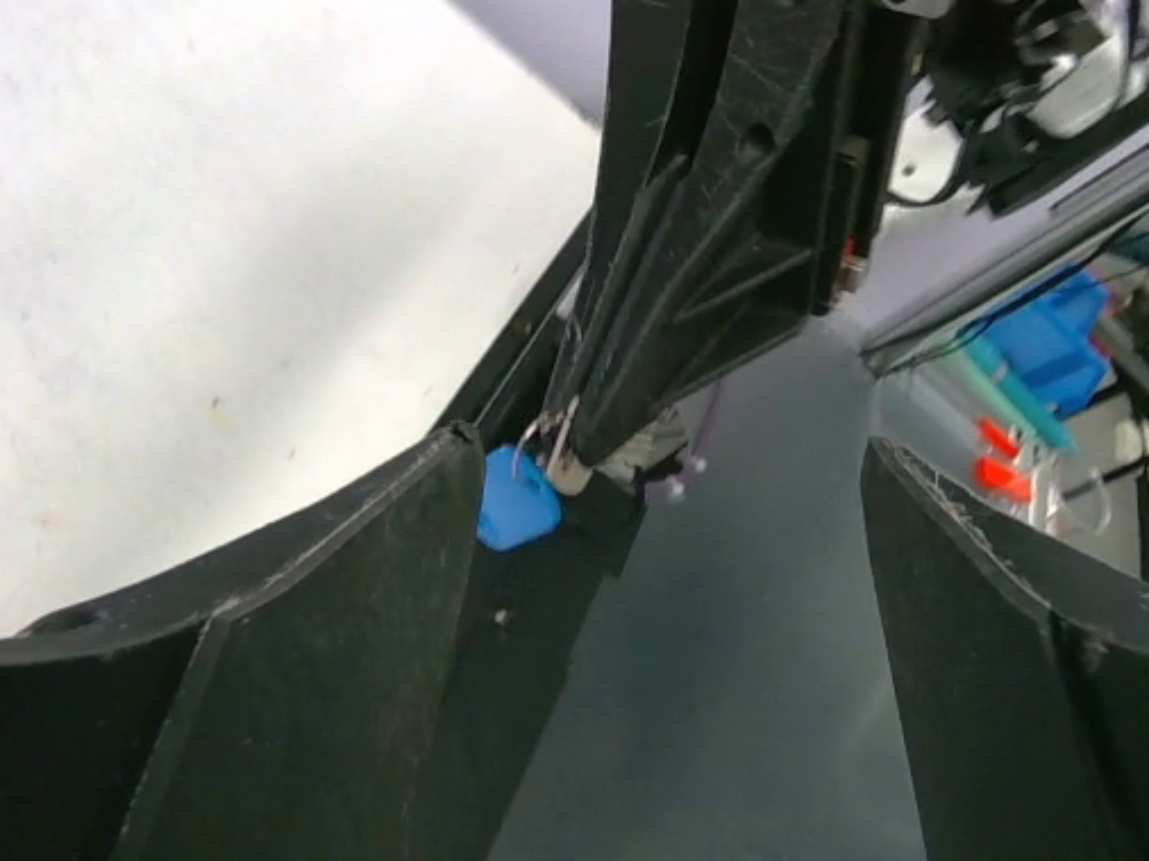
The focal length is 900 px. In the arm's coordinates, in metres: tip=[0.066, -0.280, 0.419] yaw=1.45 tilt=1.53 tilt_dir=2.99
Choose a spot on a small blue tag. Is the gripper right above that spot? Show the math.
Small blue tag: at (523, 503)
Where the gripper would land: (166, 791)
Error right in the image ≈ 0.003 m
Error up in the image ≈ 0.015 m
Image right, in the arm's axes = (cos(yaw), sin(yaw)) = (cos(1.45), sin(1.45)) = (0.121, 0.993)
Image up, in the arm's axes = (-sin(yaw), cos(yaw)) = (-0.993, 0.121)
Move = error right * image right + error up * image up = 0.003 * (0.121, 0.993) + 0.015 * (-0.993, 0.121) = (-0.015, 0.005) m
New position = tip + move = (0.066, -0.280) + (-0.015, 0.005) = (0.051, -0.275) m
Distance to move = sqrt((-0.015)^2 + 0.005^2) = 0.016 m
Lined up (within 0.02 m)? 0.016 < 0.02, so yes
